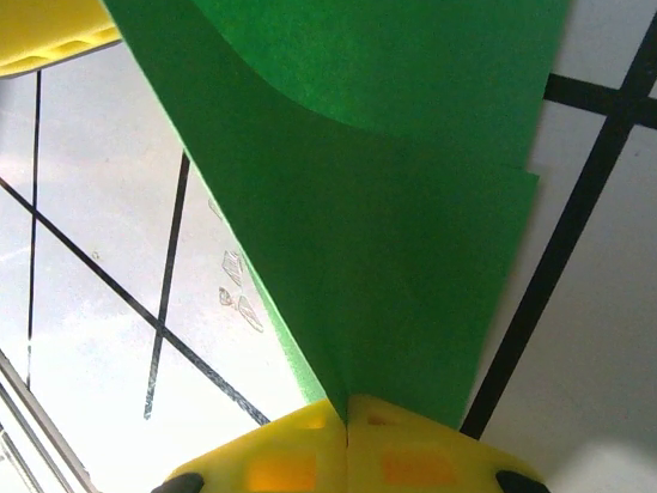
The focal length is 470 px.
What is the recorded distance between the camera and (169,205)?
14.4cm

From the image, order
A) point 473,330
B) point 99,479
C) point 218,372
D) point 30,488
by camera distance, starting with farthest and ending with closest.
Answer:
point 30,488
point 99,479
point 218,372
point 473,330

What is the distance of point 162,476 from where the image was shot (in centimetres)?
17.1

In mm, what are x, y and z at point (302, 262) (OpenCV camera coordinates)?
(-5, 3, 97)

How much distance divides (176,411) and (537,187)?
135mm

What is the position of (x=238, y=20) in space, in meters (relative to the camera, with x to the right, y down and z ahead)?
(-0.019, -0.048, 0.100)

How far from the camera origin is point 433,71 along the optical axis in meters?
0.09

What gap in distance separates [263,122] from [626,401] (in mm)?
82

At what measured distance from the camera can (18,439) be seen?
10.49 inches

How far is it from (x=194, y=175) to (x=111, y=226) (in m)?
0.05

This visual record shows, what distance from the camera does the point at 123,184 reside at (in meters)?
0.16

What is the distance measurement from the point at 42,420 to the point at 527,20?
0.27 metres

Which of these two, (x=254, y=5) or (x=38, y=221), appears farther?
(x=38, y=221)

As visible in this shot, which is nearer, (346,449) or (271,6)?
(346,449)

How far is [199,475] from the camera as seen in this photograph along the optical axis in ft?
0.21

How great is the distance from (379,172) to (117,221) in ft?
0.36

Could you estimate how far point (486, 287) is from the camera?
0.283 ft

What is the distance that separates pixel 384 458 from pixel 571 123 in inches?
2.33

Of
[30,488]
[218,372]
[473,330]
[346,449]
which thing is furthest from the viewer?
[30,488]

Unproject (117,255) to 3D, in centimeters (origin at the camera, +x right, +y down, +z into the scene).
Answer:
(-7.5, 0.3, 16.8)

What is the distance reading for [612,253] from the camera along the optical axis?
73 mm

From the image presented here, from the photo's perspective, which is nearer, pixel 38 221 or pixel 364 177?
pixel 364 177

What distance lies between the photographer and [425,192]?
0.09 metres
